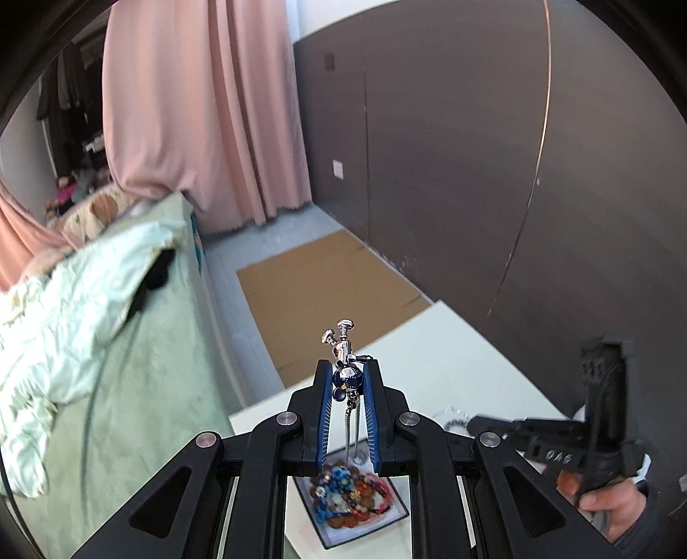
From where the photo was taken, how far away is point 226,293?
1250 millimetres

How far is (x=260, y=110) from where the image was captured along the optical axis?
1159 millimetres

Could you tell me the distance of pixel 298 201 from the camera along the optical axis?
169.5 centimetres

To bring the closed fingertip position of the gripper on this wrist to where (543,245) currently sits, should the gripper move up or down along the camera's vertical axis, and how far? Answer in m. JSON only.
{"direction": "up", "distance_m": 0.178}

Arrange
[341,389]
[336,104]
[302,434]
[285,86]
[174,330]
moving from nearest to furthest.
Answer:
[302,434]
[341,389]
[174,330]
[336,104]
[285,86]

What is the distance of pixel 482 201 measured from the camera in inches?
26.77

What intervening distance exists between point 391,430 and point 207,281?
1085mm

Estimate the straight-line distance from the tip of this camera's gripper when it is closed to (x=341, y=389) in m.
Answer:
0.01

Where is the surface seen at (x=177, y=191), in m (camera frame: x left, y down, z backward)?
(0.956, -0.612, -1.197)

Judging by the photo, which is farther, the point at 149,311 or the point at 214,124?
the point at 214,124

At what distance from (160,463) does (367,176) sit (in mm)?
1257

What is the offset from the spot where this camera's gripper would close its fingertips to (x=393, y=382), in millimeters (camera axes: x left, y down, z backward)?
(-77, 97, -271)

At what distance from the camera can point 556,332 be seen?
59.3 cm

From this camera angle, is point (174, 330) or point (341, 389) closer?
point (341, 389)

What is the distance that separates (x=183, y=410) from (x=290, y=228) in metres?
1.43

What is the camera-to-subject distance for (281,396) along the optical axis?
394mm

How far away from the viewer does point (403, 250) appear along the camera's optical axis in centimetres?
115.7

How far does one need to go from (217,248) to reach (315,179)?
2.589 ft

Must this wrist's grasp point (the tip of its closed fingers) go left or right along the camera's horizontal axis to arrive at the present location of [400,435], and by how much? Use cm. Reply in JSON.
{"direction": "right", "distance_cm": 1.8}

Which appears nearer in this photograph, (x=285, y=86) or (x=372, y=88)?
(x=372, y=88)

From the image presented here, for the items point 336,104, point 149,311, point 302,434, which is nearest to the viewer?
point 302,434

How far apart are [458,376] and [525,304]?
0.48 metres

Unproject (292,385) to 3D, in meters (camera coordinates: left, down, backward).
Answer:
(0.188, 0.301, -0.883)

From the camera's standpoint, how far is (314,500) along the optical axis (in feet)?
0.84

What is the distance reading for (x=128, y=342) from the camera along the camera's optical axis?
47.5 cm

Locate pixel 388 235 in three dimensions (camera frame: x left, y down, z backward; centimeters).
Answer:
(-20.1, -29.9, -121.2)

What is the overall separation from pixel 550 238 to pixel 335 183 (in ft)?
3.95
